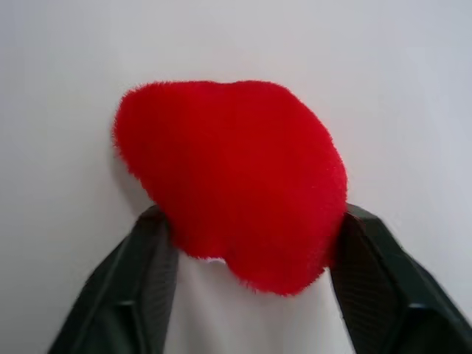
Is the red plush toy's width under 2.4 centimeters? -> no
